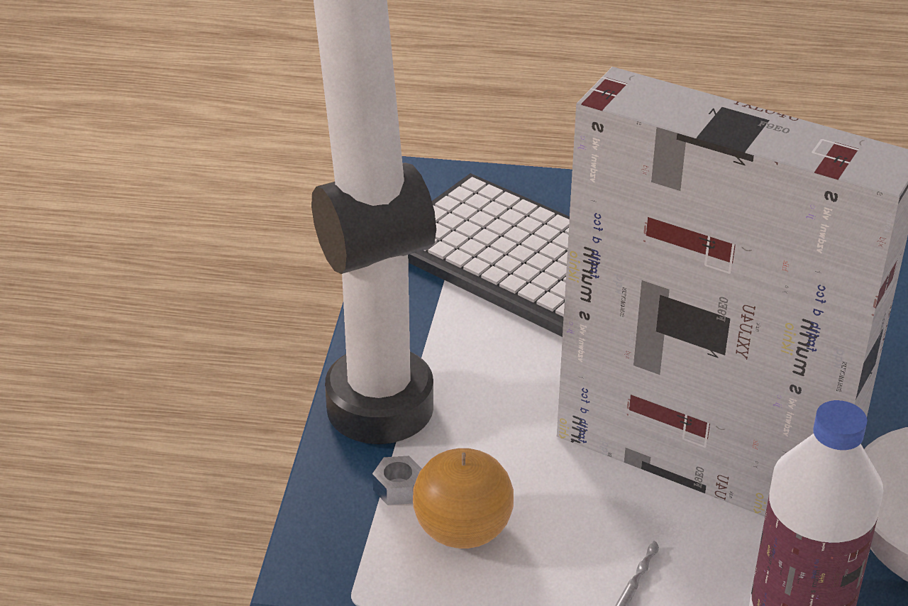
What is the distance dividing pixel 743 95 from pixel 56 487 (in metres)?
1.412

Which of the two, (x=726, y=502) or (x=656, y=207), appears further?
(x=726, y=502)

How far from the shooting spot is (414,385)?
118.6 cm

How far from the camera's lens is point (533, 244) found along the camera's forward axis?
1.355 m

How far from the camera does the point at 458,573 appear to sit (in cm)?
108.7

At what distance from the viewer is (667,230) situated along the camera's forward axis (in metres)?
1.030

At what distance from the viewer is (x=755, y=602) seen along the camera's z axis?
103.9 cm

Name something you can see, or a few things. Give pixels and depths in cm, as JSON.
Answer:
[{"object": "box", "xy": [720, 281], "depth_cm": 103.0}]

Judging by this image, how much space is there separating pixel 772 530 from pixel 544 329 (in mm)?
349

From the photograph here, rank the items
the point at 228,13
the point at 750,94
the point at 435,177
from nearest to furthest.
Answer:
the point at 435,177
the point at 750,94
the point at 228,13

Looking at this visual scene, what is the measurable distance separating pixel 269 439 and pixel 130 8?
1.254 meters

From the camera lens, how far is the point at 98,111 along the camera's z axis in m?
2.744

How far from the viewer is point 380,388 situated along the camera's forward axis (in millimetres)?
1169

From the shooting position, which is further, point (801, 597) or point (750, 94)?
point (750, 94)

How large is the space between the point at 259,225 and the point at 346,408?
4.420 ft

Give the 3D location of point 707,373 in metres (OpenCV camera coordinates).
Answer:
(0.174, 0.048, 1.080)

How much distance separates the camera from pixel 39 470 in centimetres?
205.5

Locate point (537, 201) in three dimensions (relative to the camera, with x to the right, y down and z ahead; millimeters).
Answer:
(76, -92, 1437)
